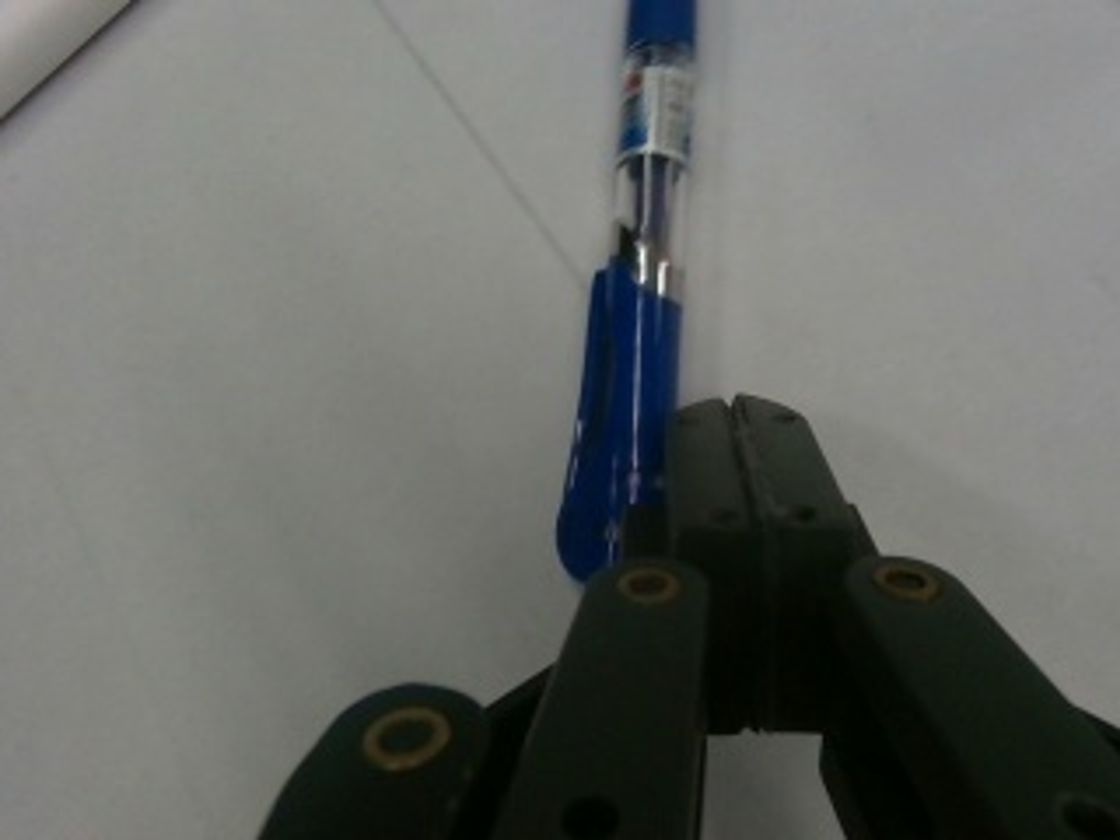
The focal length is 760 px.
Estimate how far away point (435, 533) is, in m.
0.118
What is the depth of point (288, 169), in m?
0.137
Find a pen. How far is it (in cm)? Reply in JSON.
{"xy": [645, 264], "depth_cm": 12.0}
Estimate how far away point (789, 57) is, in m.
0.128
